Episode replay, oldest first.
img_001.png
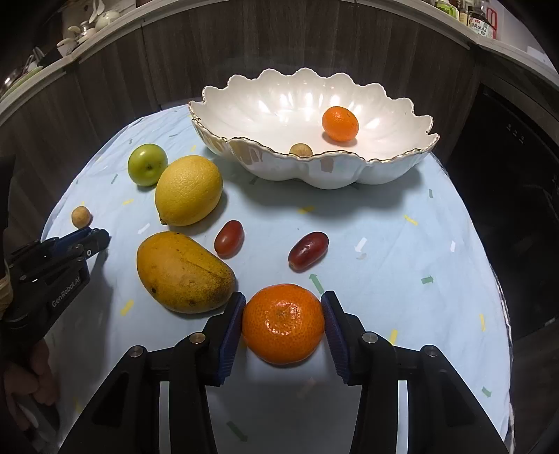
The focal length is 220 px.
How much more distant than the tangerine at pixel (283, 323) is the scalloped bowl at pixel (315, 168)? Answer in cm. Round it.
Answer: 4 cm
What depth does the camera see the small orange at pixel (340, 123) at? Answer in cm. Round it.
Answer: 22 cm
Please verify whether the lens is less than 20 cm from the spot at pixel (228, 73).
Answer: no
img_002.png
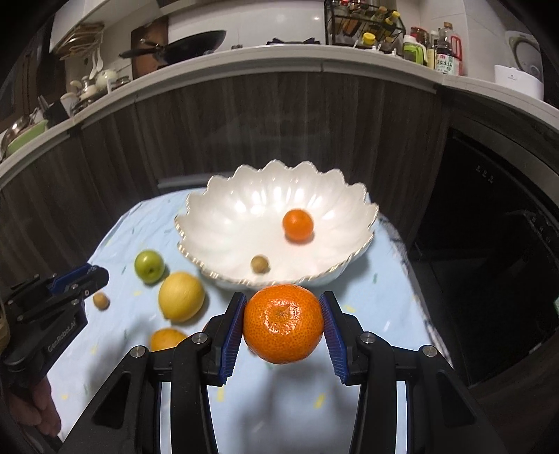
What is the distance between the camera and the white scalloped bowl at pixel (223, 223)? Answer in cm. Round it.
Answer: 36 cm
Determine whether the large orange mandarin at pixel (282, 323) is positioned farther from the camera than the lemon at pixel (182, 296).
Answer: no
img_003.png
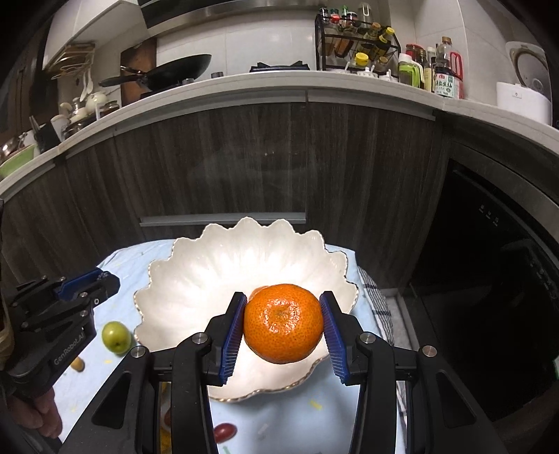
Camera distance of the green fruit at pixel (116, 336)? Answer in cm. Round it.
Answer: 21 cm
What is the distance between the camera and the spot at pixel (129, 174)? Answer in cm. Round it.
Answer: 55 cm
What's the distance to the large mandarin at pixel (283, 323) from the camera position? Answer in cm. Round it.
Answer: 10 cm
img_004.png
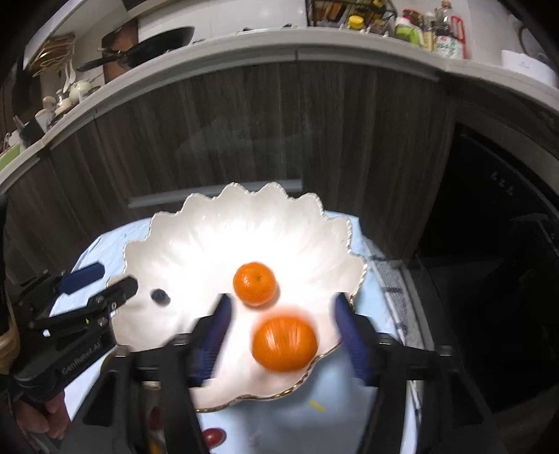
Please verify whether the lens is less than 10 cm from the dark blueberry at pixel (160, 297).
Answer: no
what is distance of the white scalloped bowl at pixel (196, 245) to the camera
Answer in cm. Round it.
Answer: 30 cm
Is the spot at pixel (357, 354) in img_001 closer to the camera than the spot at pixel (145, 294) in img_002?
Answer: yes
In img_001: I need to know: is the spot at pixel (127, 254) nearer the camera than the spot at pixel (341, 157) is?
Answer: no
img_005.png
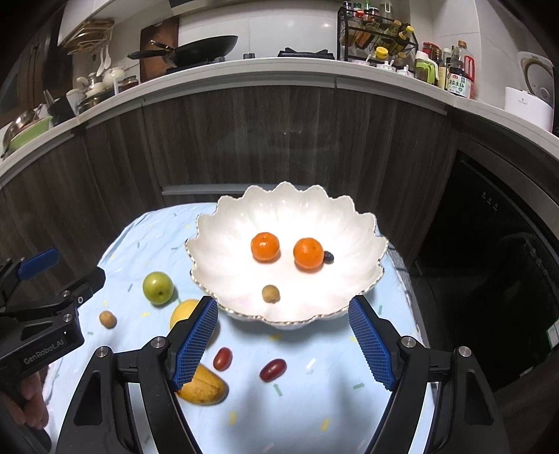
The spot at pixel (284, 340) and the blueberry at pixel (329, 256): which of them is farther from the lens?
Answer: the blueberry at pixel (329, 256)
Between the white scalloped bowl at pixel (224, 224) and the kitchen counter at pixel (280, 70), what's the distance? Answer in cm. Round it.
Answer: 41 cm
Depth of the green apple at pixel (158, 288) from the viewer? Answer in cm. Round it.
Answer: 26 cm
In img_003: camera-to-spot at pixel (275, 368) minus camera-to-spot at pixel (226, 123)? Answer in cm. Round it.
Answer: -26 cm
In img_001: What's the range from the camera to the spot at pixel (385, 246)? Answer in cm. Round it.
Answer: 16 cm
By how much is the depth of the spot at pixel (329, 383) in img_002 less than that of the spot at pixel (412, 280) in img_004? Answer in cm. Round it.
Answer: 52 cm
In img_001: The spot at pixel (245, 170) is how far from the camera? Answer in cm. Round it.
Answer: 22 cm
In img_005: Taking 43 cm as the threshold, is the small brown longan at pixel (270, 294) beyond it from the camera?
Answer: no
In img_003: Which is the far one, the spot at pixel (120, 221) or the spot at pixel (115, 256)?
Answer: the spot at pixel (120, 221)
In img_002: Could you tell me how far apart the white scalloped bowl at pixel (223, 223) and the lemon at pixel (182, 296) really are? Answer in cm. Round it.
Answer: 17 cm
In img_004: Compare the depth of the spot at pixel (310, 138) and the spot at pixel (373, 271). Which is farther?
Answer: the spot at pixel (310, 138)
